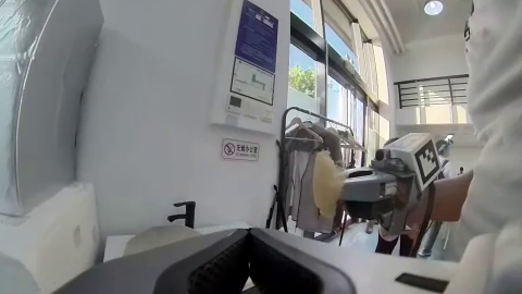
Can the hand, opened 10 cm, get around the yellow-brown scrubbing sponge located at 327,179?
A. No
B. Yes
B
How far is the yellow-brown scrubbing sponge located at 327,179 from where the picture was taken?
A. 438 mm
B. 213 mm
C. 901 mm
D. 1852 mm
B
